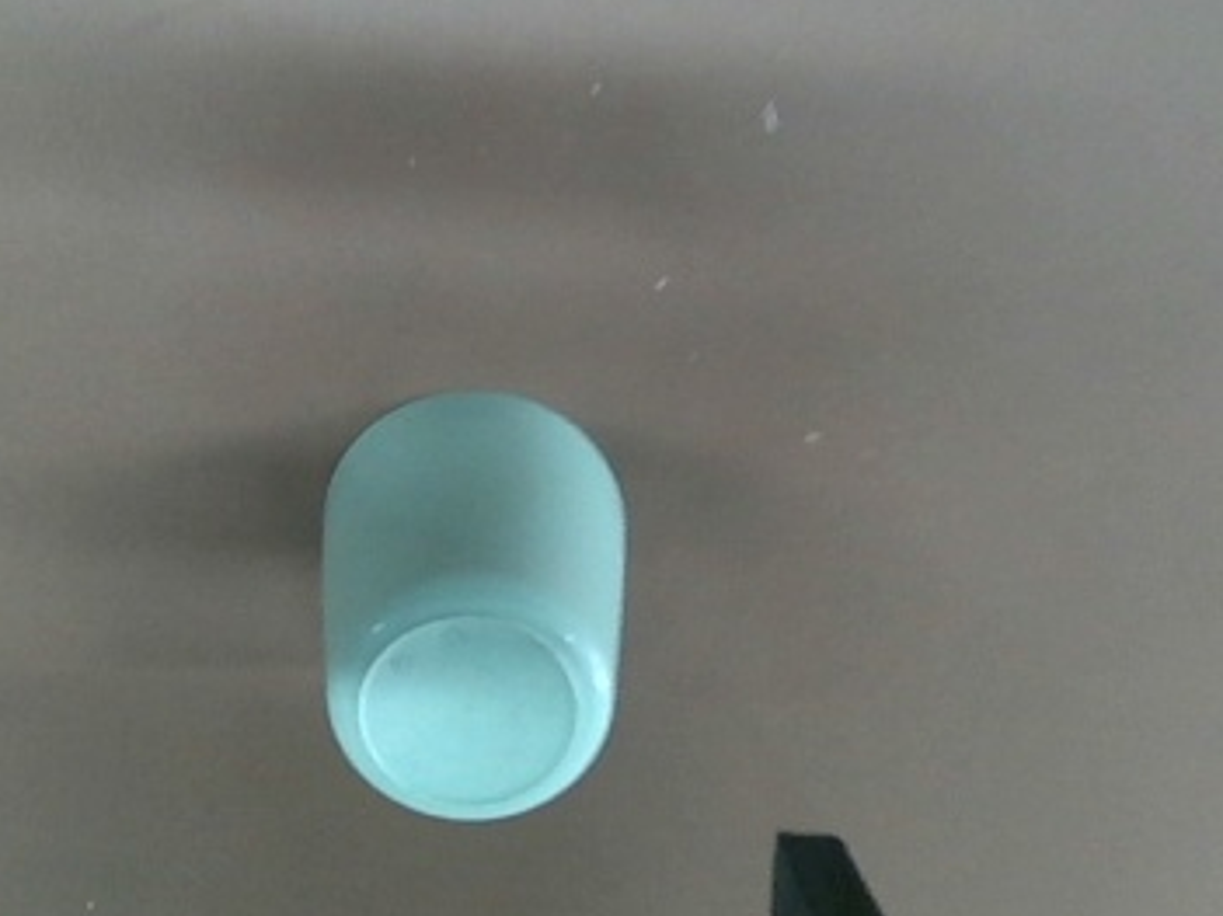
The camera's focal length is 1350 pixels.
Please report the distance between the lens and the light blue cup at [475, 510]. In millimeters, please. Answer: 282mm
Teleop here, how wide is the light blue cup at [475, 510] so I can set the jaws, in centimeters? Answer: 6.3cm
